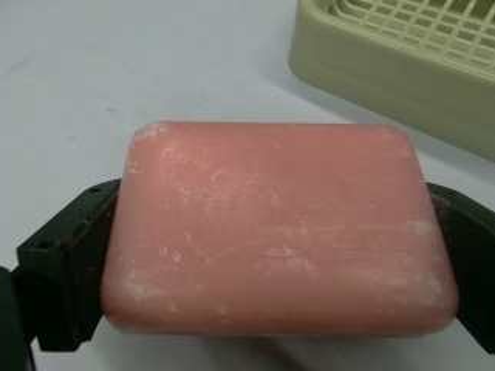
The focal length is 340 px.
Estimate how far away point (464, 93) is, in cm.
12.3
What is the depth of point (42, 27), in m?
0.203
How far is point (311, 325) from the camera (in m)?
0.066
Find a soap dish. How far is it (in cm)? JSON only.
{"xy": [452, 65], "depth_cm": 12.1}
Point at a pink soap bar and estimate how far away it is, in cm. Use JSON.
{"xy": [277, 237], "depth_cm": 7.1}
